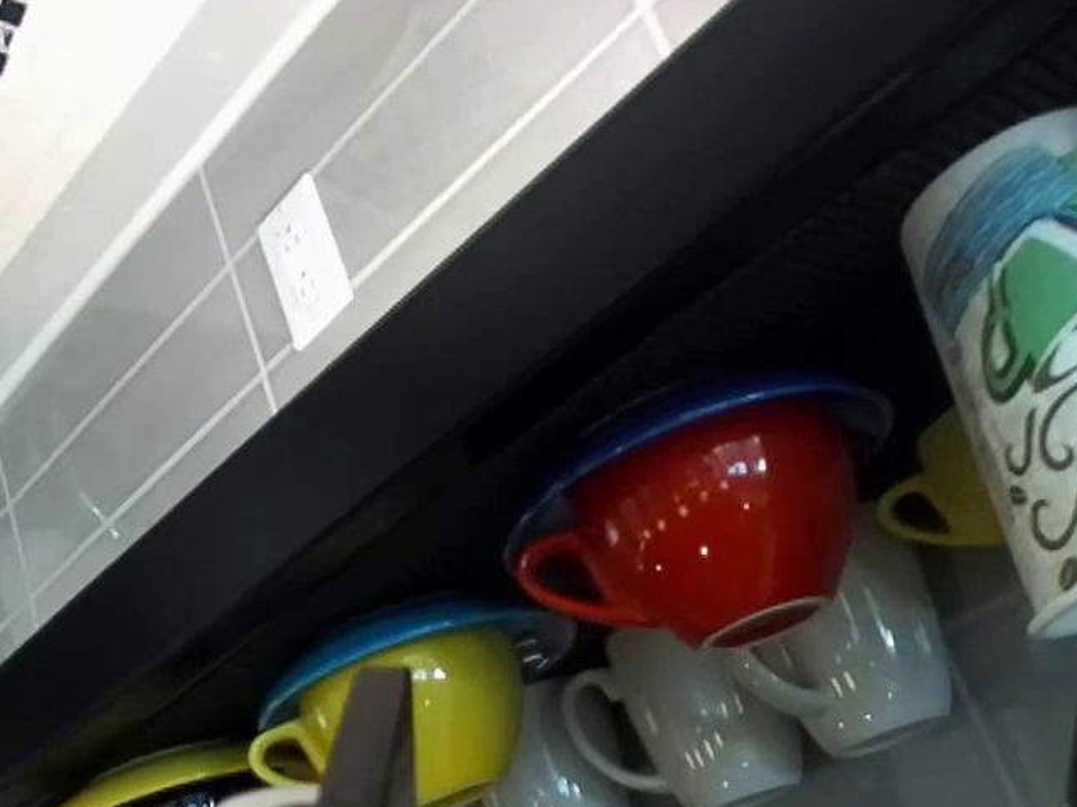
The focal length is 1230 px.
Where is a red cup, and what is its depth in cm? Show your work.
Pixel: (705, 538)
Endpoints: (531, 596), (853, 488)
Size in pixels = √((853 − 531)² + (596 − 488)²) = 340 px
Physical size ≈ 10.9 cm
Depth = focal length × physical size / size in pixels = 1230 × 10.9 / 340 = 39.4 cm
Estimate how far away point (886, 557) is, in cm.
55.9
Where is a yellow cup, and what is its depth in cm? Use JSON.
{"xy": [466, 669], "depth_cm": 46.7}
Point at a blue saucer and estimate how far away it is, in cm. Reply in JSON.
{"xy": [542, 644], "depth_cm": 51.7}
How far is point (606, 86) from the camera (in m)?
0.724
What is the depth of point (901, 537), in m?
0.570
